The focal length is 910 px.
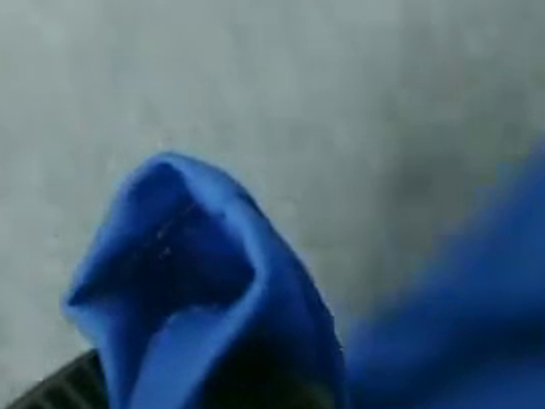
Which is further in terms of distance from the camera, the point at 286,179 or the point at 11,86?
the point at 11,86

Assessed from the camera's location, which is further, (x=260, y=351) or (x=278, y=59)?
(x=278, y=59)

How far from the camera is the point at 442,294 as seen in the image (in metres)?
0.223

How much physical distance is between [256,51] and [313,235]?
0.204ft

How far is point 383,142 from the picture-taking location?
25.7 centimetres

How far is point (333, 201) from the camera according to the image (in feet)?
0.836

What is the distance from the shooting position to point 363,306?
0.798 ft

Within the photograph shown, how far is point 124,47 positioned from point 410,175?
0.330ft

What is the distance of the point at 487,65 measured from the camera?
0.851 ft

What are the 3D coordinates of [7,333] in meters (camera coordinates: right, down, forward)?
(-0.077, 0.037, 0.262)

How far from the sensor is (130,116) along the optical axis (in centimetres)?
27.8

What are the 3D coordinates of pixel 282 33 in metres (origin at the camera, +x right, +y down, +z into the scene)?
(0.003, -0.052, 0.277)

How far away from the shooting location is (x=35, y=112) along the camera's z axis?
0.937 feet

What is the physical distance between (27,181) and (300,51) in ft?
0.303

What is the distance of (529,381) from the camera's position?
209 millimetres

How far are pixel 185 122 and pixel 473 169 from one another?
0.085m
